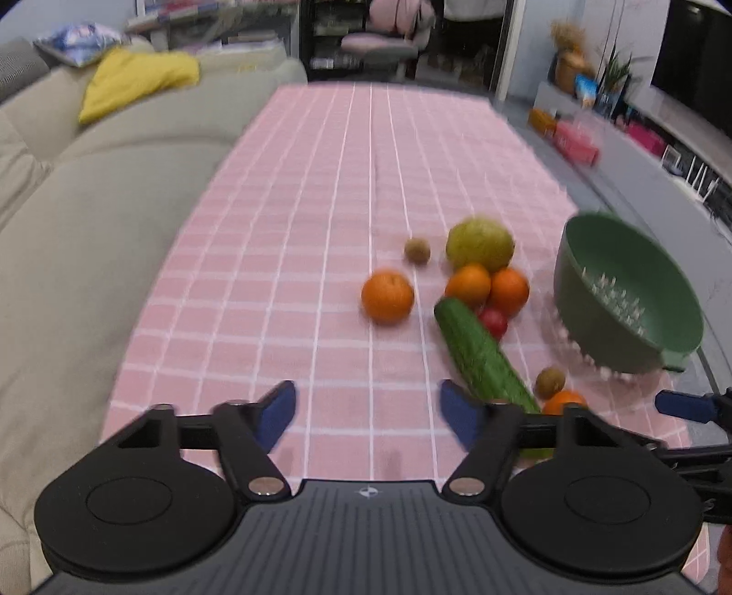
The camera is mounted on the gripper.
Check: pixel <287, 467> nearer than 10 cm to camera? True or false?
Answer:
False.
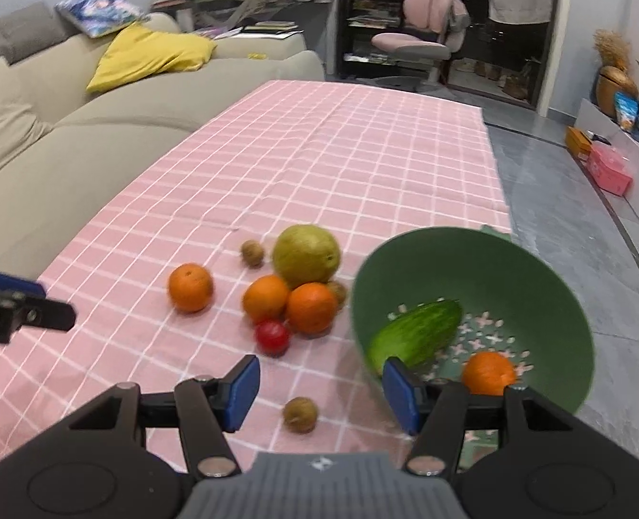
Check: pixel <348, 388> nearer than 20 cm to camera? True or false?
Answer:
False.
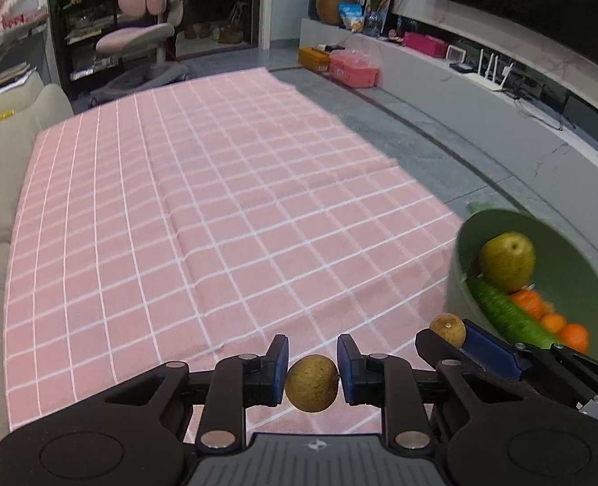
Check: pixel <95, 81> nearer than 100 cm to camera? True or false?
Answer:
False.
